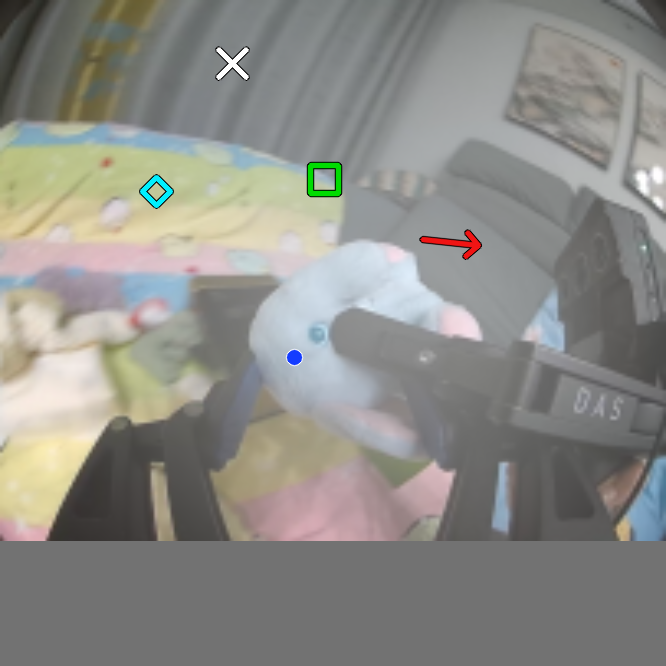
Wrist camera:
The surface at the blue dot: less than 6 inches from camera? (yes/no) Yes.
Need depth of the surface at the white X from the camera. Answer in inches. 29.1
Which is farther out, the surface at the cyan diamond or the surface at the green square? surface at the green square
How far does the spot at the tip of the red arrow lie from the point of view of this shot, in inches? 32.3
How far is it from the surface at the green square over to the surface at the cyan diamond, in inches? 18.9
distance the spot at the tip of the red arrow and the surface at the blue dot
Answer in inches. 34.7
